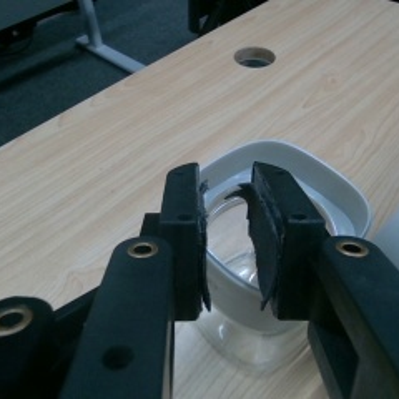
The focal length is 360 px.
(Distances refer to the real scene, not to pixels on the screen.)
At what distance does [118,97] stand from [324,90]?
0.733ft

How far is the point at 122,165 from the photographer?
1.066 feet

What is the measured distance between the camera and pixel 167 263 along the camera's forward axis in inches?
2.77

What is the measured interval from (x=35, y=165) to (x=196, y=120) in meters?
0.16

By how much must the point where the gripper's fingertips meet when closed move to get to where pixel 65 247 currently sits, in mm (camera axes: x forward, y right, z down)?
(159, -111, 29)

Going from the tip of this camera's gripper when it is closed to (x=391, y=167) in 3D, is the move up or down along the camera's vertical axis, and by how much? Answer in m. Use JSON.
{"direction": "up", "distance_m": 0.035}

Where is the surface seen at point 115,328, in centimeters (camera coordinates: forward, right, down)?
(5.5, -1.3, 2.0)

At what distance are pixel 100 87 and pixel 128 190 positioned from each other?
1.32 m

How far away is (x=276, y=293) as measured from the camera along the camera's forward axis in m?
0.09

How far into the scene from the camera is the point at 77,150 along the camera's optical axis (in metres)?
0.34

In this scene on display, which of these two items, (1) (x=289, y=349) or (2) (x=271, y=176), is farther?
(1) (x=289, y=349)

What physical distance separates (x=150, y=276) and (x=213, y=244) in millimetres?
201

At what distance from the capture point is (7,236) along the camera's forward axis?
10.95 inches

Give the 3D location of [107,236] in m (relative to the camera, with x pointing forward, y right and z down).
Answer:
(0.275, -0.071, 0.029)

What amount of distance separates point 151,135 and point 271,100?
132mm

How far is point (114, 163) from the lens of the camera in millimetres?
326

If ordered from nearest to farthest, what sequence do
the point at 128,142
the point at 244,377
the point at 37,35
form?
the point at 244,377
the point at 128,142
the point at 37,35

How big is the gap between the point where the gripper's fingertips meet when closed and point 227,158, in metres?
0.07

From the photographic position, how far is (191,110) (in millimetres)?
372

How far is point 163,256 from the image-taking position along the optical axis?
0.07 m

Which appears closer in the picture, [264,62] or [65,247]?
[65,247]

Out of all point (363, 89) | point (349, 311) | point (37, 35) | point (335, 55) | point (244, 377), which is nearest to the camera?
point (349, 311)

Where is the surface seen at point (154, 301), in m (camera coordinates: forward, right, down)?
(0.060, -0.008, 0.017)

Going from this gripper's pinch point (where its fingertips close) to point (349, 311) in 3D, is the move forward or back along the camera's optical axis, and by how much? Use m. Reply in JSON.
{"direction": "back", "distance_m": 0.052}

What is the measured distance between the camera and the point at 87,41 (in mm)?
1673

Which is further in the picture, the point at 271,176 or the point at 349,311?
the point at 271,176

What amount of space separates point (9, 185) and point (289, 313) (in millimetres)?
297
